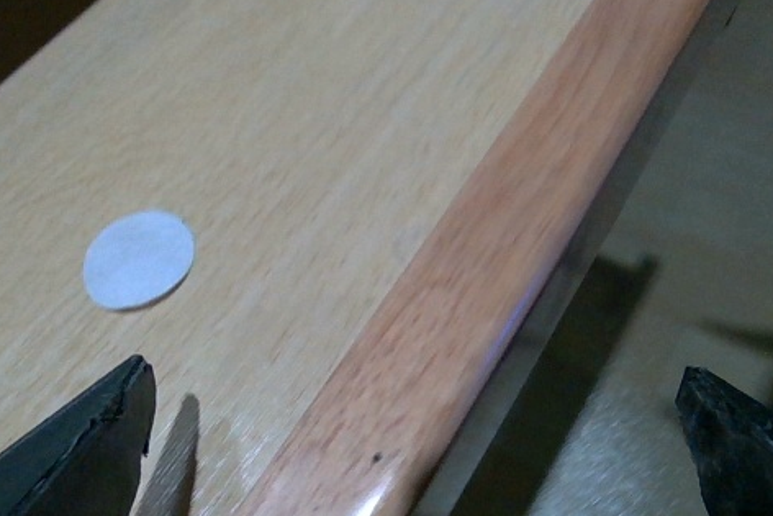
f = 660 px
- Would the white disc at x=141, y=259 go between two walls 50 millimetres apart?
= Yes
